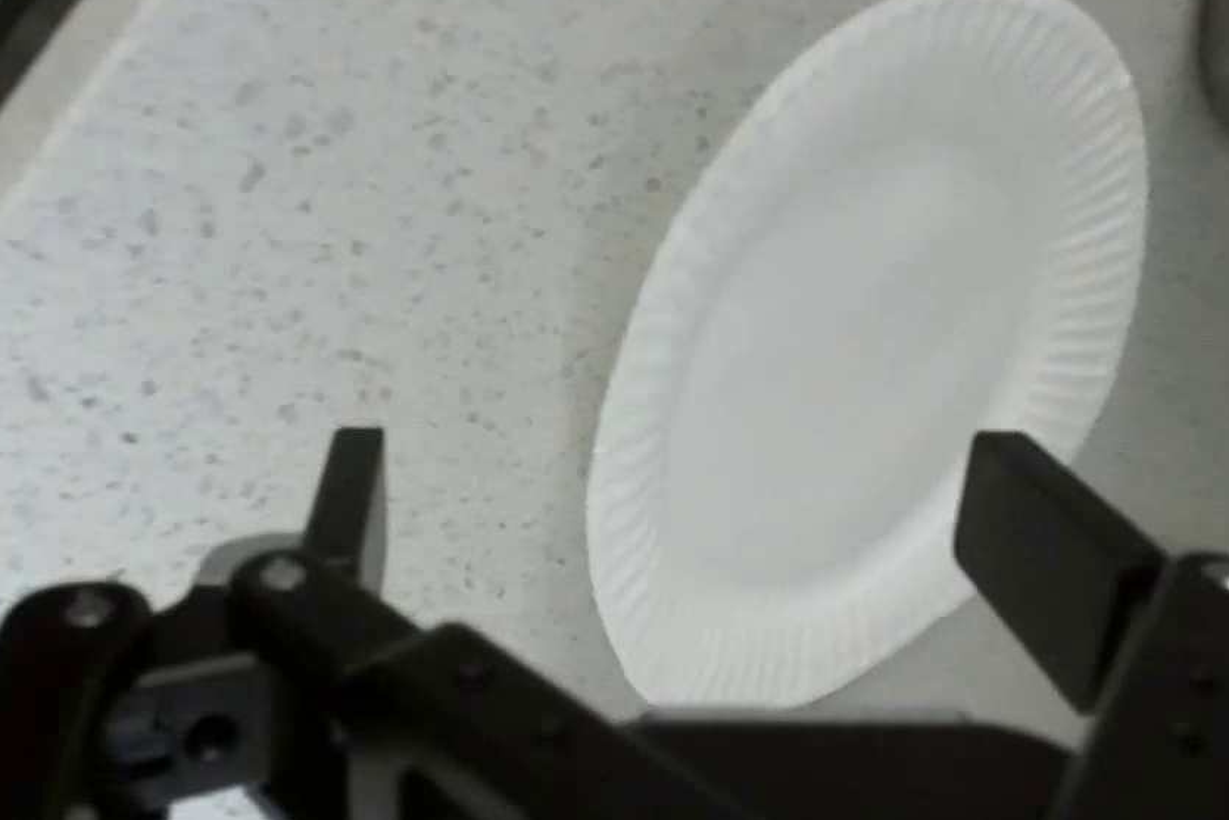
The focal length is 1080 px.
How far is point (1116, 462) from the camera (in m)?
0.432
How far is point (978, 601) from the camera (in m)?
0.420
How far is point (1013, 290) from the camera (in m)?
0.347
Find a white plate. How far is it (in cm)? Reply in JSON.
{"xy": [894, 281], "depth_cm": 31.3}
